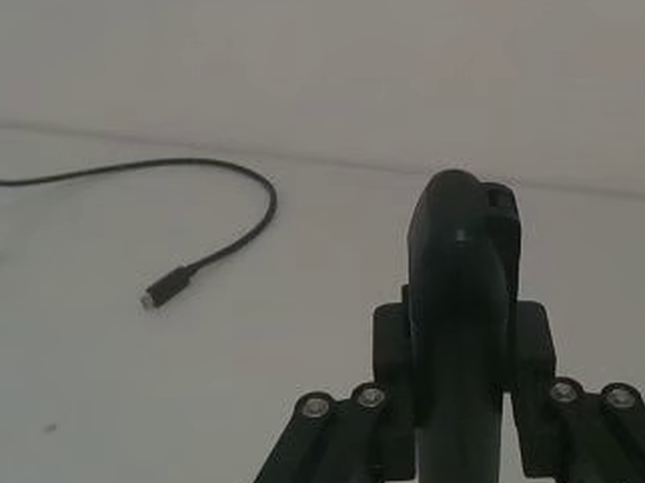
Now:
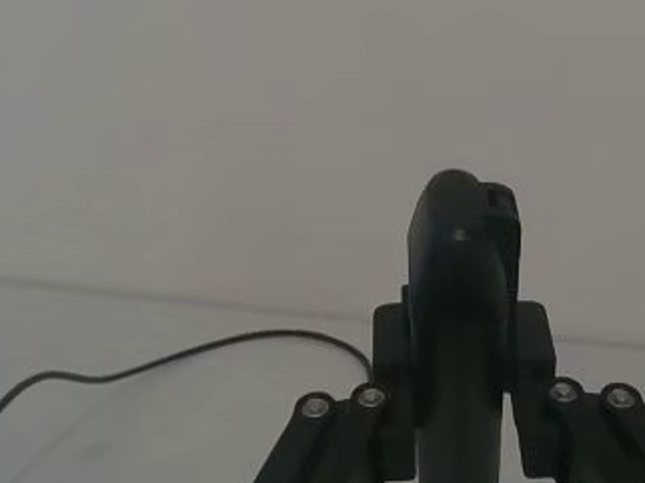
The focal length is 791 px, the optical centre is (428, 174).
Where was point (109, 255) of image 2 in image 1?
[13, 83]
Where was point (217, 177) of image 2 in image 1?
[128, 2]
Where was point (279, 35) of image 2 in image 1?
out of view
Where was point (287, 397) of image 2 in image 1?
[198, 216]
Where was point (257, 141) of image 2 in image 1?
out of view
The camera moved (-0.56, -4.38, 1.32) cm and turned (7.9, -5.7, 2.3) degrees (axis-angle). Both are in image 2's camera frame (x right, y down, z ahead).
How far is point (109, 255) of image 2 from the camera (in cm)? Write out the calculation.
In image 1: (13, 83)
Lens distortion: small
With the camera's turn undone = (13, 83) rotated by (-7.9, 5.7, -2.3) degrees = (109, 208)
Parallax in y = 208 - 255 = -47 px
Pixels from centre = 208 - 174 = 34 px
Depth = (focal length * move down - pixels from centre * move ahead) / parallax = (791 * (-4.38) - 34 * 1.32) / (-47) = (-3464.58 - 44.88) / (-47) = -3509.46 / (-47) = 74.7 cm
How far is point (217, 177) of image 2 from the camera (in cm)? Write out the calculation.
In image 1: (128, 2)
Lens distortion: small
With the camera's turn undone = (128, 2) rotated by (-7.9, 5.7, -2.3) degrees = (216, 127)
Parallax in y = 127 - 177 = -50 px
Pixels from centre = 127 - 174 = -47 px
Depth = (focal length * move down - pixels from centre * move ahead) / parallax = (791 * (-4.38) - (-47) * 1.32) / (-50) = (-3464.58 - (-62.04)) / (-50) = -3402.54 / (-50) = 68.1 cm
